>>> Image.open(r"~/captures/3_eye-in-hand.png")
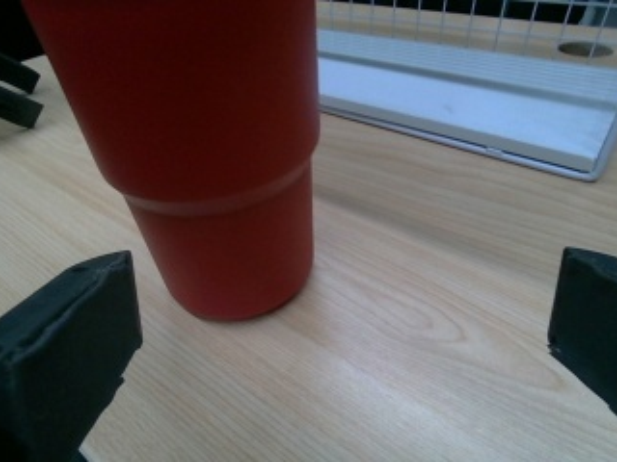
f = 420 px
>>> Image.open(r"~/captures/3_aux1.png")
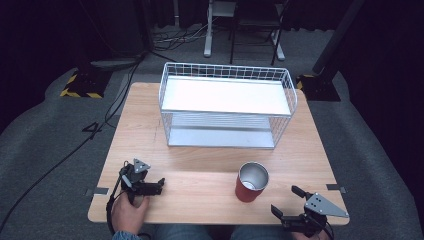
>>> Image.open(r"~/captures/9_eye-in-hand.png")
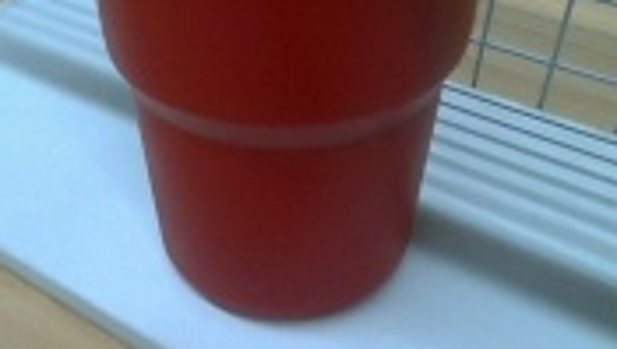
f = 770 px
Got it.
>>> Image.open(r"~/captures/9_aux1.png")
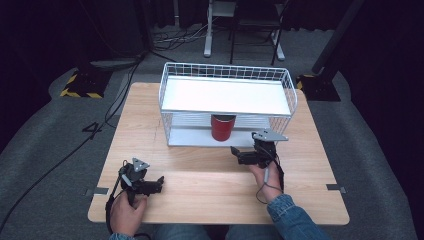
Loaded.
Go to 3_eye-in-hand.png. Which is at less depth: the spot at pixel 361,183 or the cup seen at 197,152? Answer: cup seen at 197,152
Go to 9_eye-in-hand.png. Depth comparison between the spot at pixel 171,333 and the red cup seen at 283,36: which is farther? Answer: spot at pixel 171,333
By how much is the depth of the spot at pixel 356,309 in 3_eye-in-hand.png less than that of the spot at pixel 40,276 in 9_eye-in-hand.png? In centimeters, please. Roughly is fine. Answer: 5
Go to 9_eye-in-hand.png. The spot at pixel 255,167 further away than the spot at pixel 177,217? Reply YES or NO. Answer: NO
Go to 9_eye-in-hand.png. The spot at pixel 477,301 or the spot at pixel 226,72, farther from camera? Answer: spot at pixel 477,301
